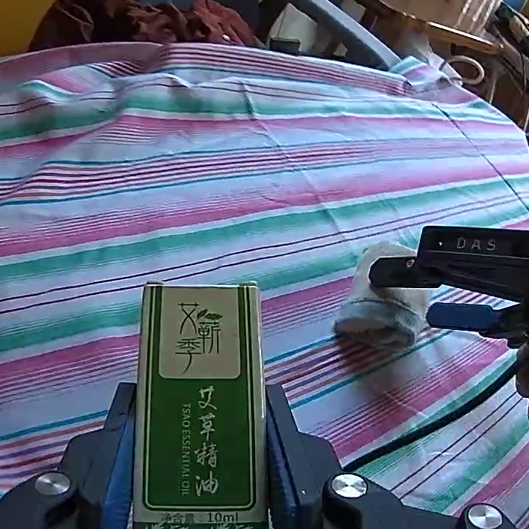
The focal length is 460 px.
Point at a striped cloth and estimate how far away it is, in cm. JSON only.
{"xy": [7, 202], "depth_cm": 28.4}
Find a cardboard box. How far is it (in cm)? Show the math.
Pixel: (198, 425)
Edge pixels: (136, 421), (263, 423)
Size in pixels = √((263 - 136)² + (423 - 421)²) = 127 px
Physical size ≈ 3.0 cm
Depth = focal length · physical size / size in pixels = 460 · 3.0 / 127 = 10.9 cm
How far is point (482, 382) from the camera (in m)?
0.291
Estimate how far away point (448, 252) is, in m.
0.207
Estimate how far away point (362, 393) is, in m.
0.266
